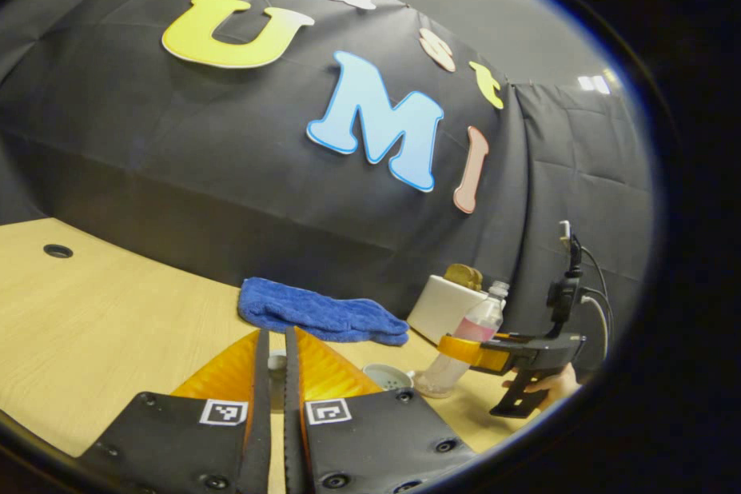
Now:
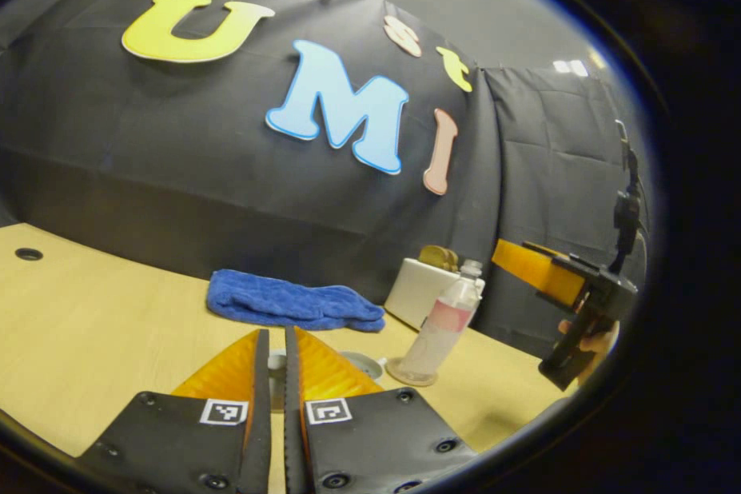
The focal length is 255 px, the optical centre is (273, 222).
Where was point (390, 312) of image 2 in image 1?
[412, 327]
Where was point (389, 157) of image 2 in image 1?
[423, 174]
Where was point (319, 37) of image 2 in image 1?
[358, 49]
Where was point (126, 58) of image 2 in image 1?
[167, 59]
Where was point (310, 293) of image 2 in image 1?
[338, 305]
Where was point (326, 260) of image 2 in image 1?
[355, 274]
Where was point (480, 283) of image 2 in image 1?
[503, 303]
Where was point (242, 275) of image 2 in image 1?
[273, 284]
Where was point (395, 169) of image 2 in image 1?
[428, 187]
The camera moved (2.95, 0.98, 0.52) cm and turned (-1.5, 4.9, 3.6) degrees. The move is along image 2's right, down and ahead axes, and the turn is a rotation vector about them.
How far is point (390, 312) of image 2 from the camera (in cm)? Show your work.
Match in image 1: (412, 327)
Lens distortion: too large to triangulate
Depth by eye ≈ 60.7 cm
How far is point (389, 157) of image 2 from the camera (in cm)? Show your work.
Match in image 1: (423, 174)
Lens distortion: too large to triangulate
Depth by eye ≈ 60.5 cm
